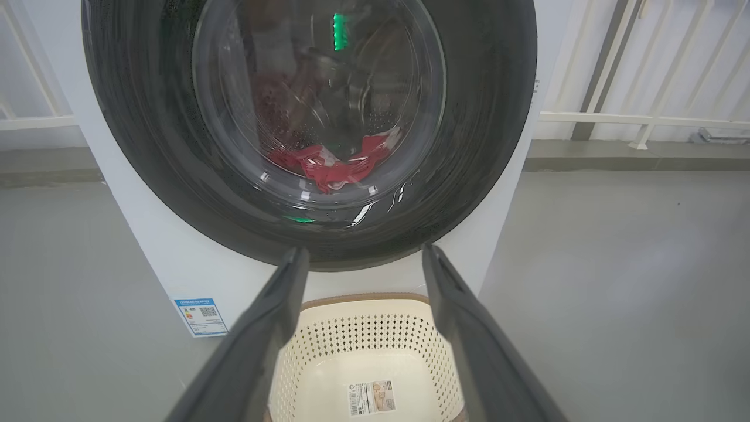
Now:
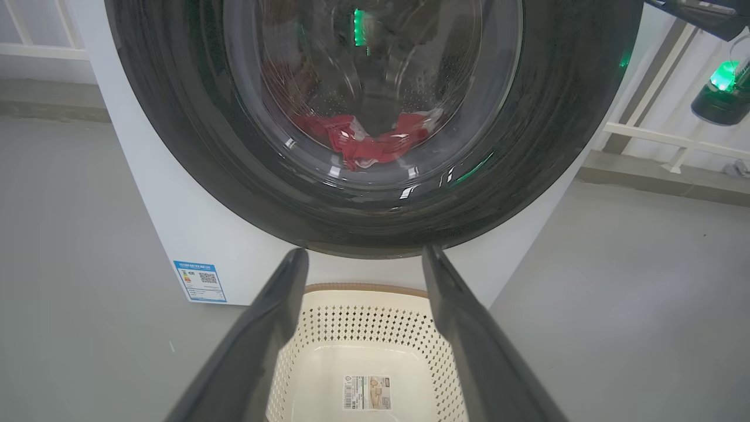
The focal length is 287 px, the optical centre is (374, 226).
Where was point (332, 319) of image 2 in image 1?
[329, 333]
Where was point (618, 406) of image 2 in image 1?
[613, 376]
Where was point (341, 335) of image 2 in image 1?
[340, 348]
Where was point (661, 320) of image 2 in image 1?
[646, 290]
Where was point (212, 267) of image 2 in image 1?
[211, 300]
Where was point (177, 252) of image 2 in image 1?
[177, 290]
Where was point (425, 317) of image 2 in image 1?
[416, 318]
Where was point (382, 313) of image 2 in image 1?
[377, 320]
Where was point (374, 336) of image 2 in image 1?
[371, 344]
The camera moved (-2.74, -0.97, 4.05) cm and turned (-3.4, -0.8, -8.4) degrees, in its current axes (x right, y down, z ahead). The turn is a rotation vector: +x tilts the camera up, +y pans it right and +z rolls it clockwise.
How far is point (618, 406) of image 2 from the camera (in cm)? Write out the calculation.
Match in image 1: (613, 376)
Lens distortion: too large to triangulate
Depth ~ 51.4 cm
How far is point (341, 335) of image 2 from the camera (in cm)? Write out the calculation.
Match in image 1: (340, 348)
Lens distortion: small
With the camera's turn undone = (340, 348) rotated by (3.4, 0.8, 8.4) degrees = (329, 322)
Shift in y = 322 - 335 = -13 px
Pixels from centre = 322 - 226 = 96 px
Depth = (focal length * move down - pixels from centre * move ahead) / shift = (287 * (-0.97) - 96 * 4.05) / (-13) = (-278.39 - 388.8) / (-13) = -667.19 / (-13) = 51.3 cm
